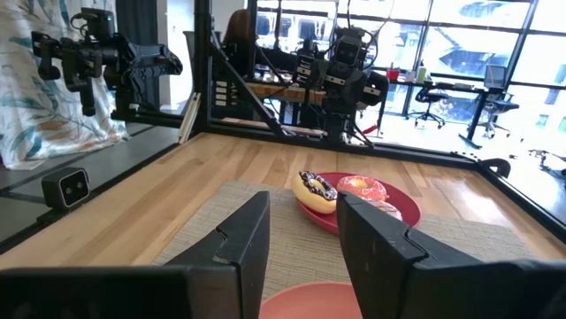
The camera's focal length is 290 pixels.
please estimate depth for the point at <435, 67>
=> 3.62 m.
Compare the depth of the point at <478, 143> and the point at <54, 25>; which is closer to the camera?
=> The point at <54, 25>.
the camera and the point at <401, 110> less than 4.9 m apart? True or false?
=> True.
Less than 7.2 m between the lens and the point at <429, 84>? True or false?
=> True.
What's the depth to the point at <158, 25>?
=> 3.51 m.
